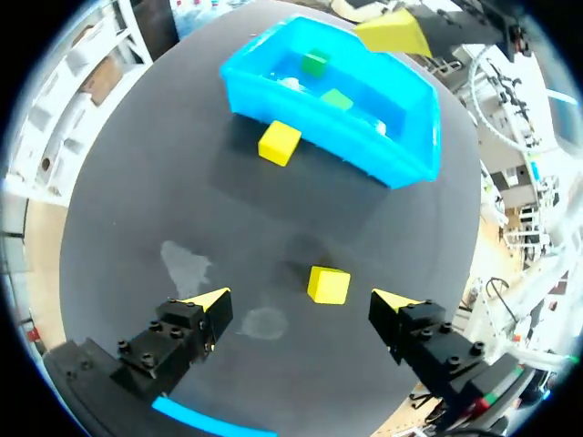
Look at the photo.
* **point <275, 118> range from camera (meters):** 0.17
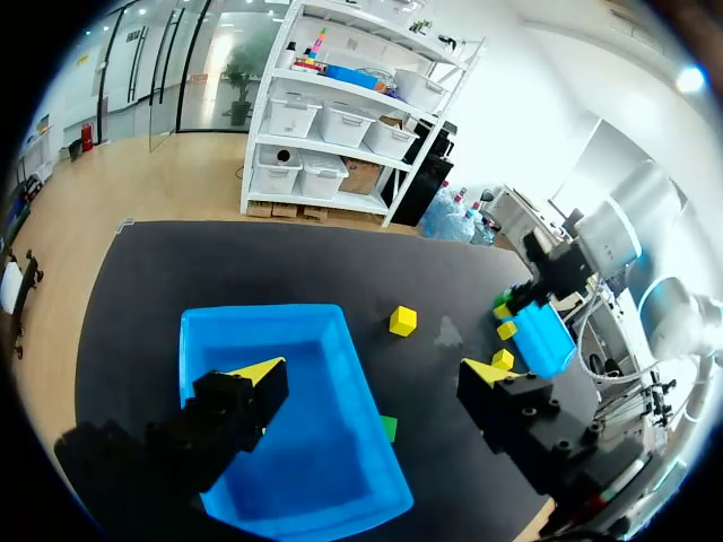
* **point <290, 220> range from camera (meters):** 1.50
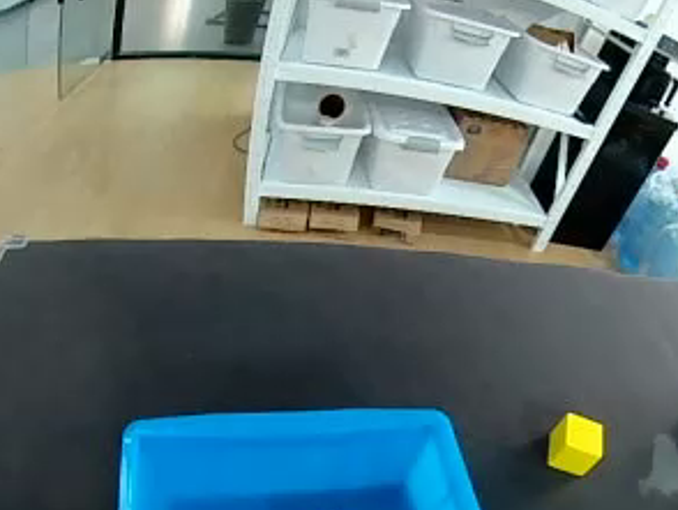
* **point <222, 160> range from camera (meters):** 1.95
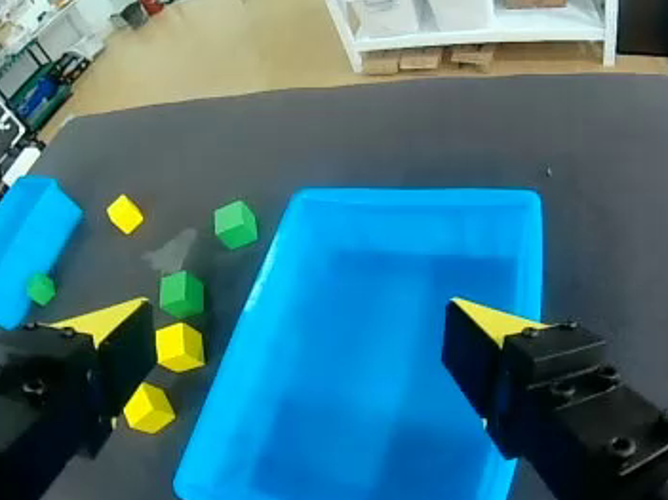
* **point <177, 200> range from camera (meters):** 0.45
